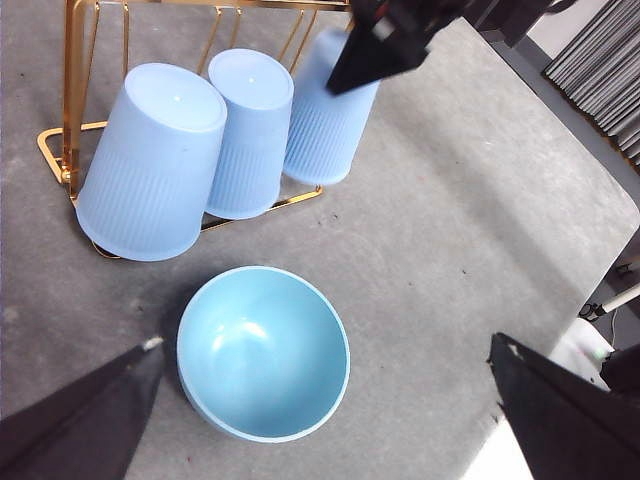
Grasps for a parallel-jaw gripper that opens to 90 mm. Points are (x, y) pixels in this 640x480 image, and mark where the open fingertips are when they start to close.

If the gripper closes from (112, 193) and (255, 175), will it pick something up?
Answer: No

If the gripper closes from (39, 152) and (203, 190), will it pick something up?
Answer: No

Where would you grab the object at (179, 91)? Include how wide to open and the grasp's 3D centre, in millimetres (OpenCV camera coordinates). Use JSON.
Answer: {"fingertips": [[86, 124], [232, 167]], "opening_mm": 83, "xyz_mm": [-98, -56, 272]}

